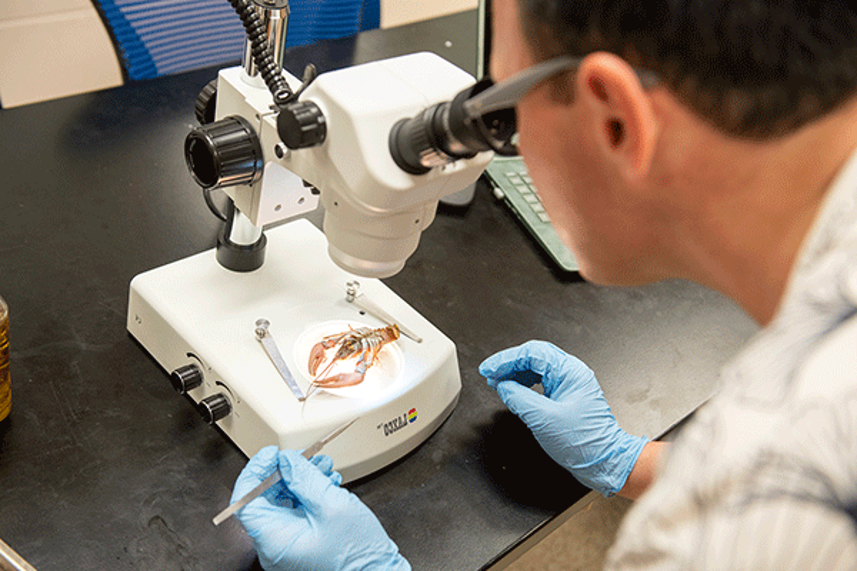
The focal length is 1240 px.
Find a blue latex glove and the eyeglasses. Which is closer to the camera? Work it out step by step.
Blue latex glove: at (566, 413), depth ≈ 102.5 cm
Eyeglasses: at (529, 82), depth ≈ 70.8 cm
Depths: 70.8 < 102.5
Answer: eyeglasses
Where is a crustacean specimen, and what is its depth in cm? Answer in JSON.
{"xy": [349, 349], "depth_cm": 102.0}
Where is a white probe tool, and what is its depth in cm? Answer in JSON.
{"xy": [277, 476], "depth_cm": 94.6}
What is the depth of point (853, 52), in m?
0.640
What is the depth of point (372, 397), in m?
0.999
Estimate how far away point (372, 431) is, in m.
0.991
